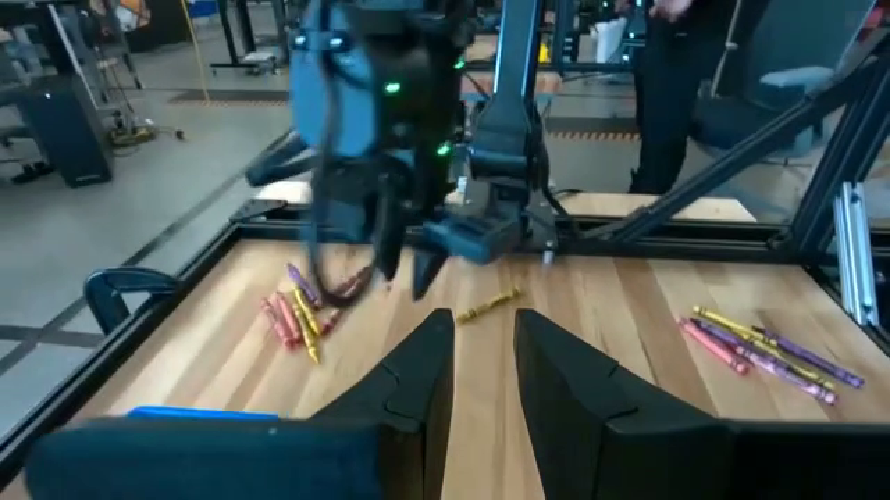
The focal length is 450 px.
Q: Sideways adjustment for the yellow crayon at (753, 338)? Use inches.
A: right by 11 inches
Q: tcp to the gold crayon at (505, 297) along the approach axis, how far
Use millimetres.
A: 359 millimetres
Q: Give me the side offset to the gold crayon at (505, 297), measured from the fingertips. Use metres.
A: right by 0.05 metres
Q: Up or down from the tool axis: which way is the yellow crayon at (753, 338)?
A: down
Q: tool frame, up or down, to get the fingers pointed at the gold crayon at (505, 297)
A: down
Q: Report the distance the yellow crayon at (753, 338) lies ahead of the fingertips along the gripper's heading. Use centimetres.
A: 28 centimetres
